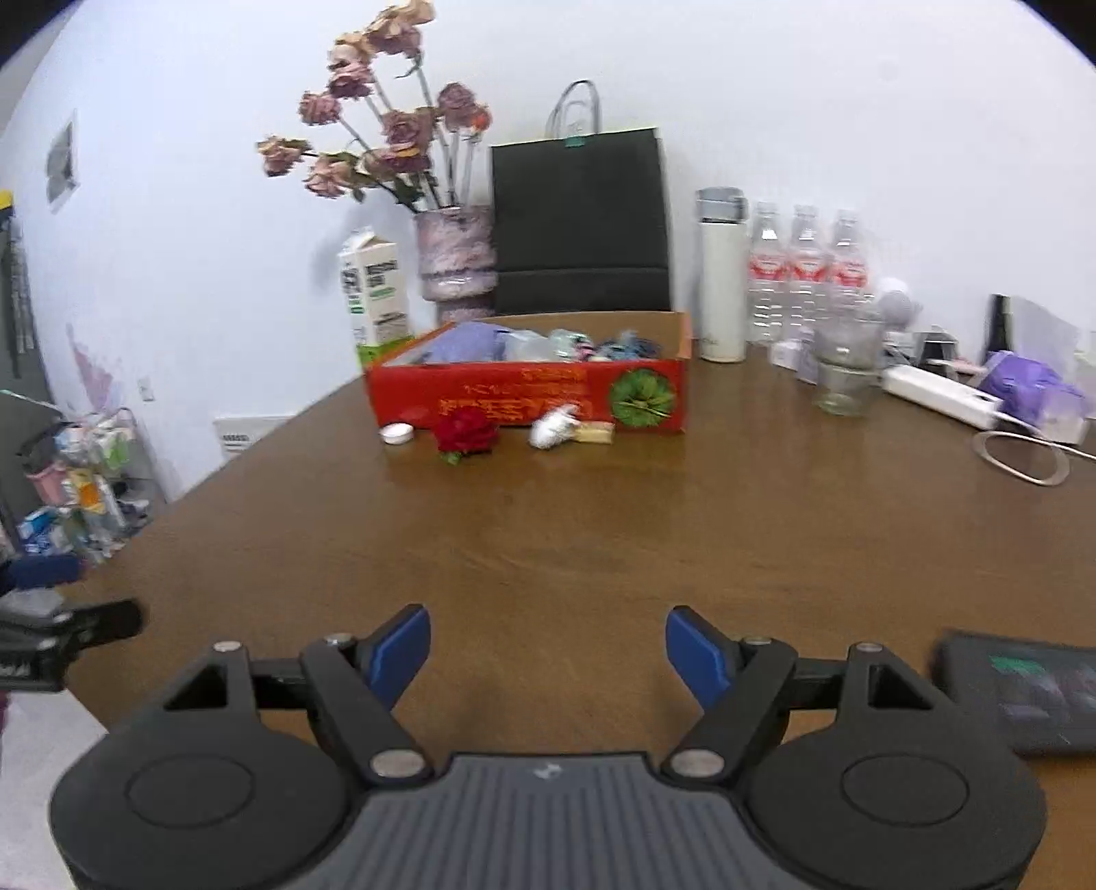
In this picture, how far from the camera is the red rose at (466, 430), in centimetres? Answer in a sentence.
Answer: From the lens, the red rose at (466, 430) is about 44.7 centimetres away.
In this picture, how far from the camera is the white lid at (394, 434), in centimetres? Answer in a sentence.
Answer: From the lens, the white lid at (394, 434) is about 49.8 centimetres away.
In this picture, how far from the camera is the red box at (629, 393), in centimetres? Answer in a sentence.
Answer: From the lens, the red box at (629, 393) is about 44.4 centimetres away.
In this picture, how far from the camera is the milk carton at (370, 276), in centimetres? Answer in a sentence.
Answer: From the lens, the milk carton at (370, 276) is about 66.5 centimetres away.
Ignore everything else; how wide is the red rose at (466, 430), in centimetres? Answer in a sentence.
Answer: In reality, the red rose at (466, 430) is 5.7 centimetres wide.
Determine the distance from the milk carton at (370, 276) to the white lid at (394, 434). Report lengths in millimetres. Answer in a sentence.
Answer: As the crow flies, the milk carton at (370, 276) to the white lid at (394, 434) is 324 millimetres.
